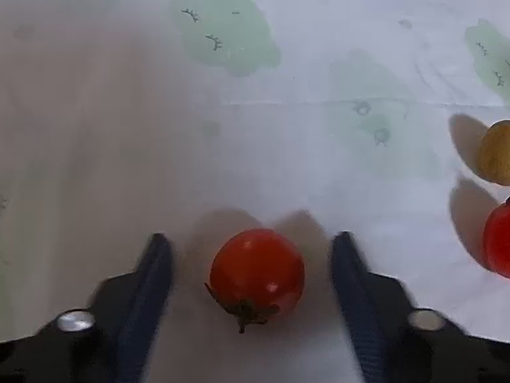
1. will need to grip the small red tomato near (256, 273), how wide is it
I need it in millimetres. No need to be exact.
26
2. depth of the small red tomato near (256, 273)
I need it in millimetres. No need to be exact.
104
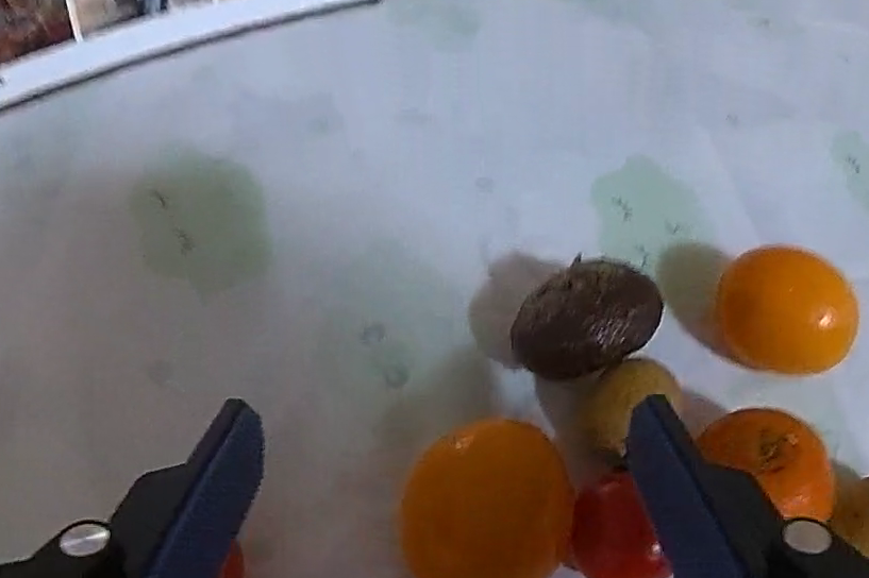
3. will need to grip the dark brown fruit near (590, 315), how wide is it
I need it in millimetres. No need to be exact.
27
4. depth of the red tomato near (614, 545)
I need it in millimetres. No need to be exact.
123
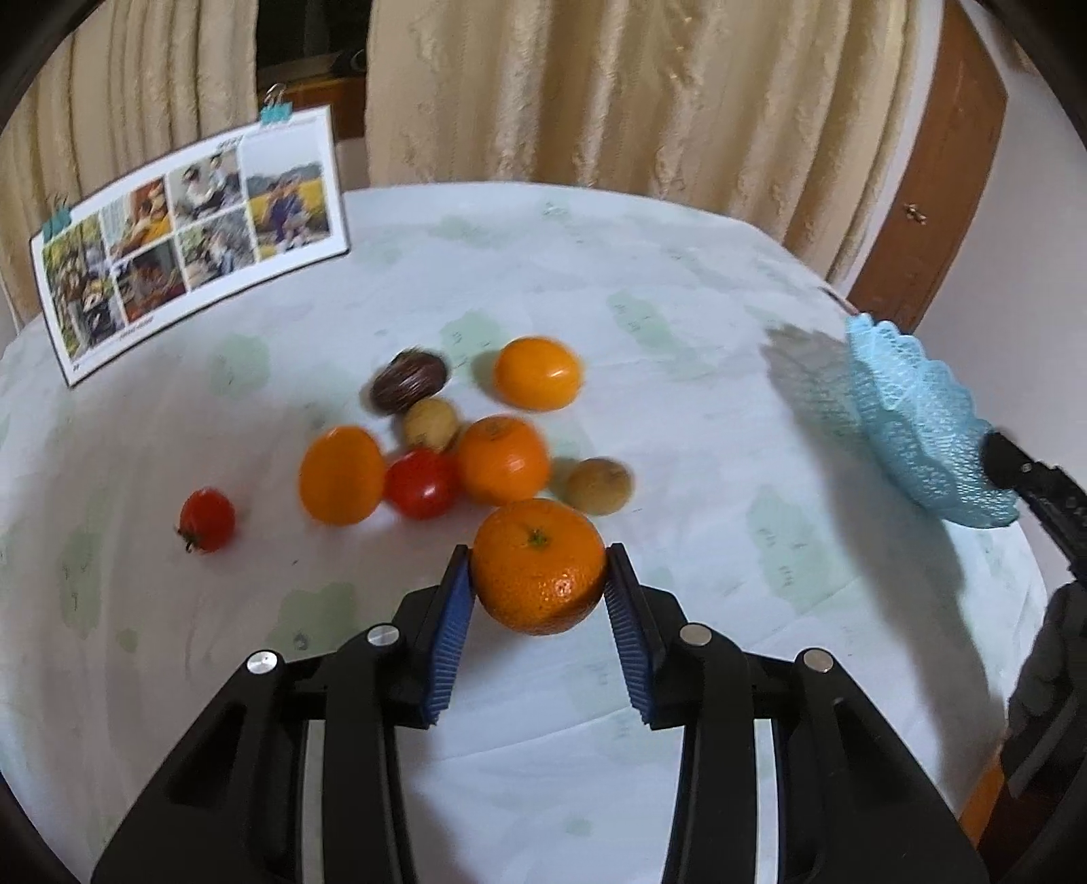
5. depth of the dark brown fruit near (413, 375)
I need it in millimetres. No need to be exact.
180
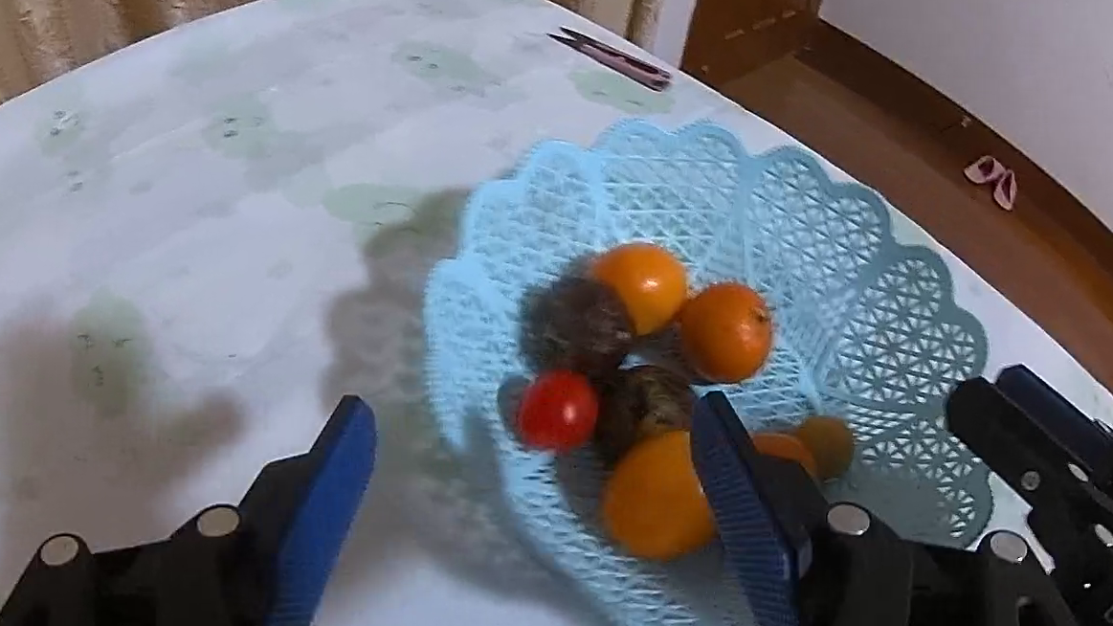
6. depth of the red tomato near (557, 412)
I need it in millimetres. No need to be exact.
179
